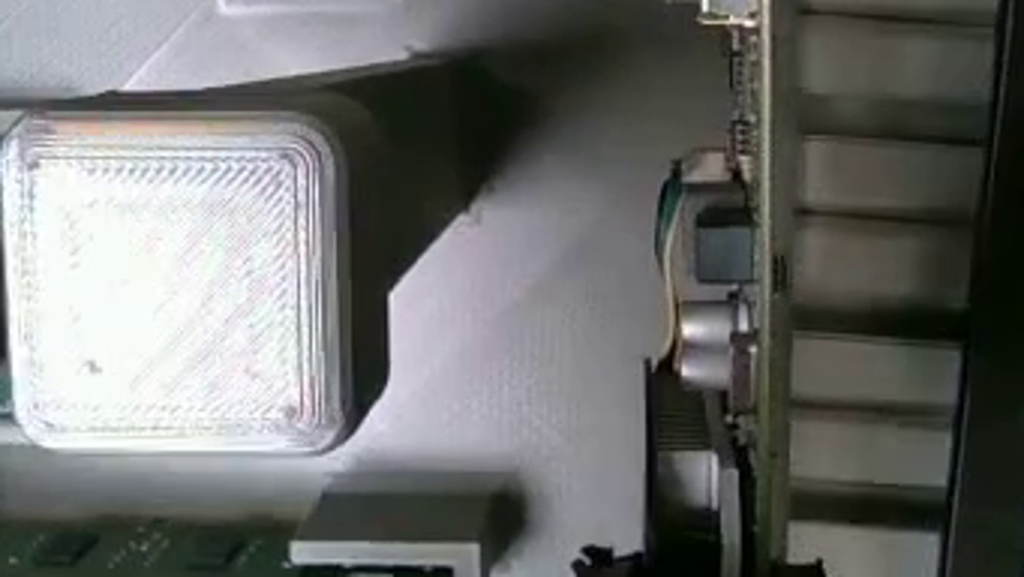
Input: Moving a pointer leftward across the image, is the gpu at <752, 271> reached after the RAM stick at <103, 551>?
Output: no
Input: Is the strip of image to the left of the gpu at <752, 271> narrower than the strip to its right?
Output: no
Input: Suppose both were swapped for identical balls at the same spots. Which ball would appear larger, the gpu at <752, 271> or the RAM stick at <103, 551>?
Output: the gpu
Input: Moving straight at a fixed speed, which of the RAM stick at <103, 551> or the gpu at <752, 271> would take the camera fewer seconds to touch?
Output: the gpu
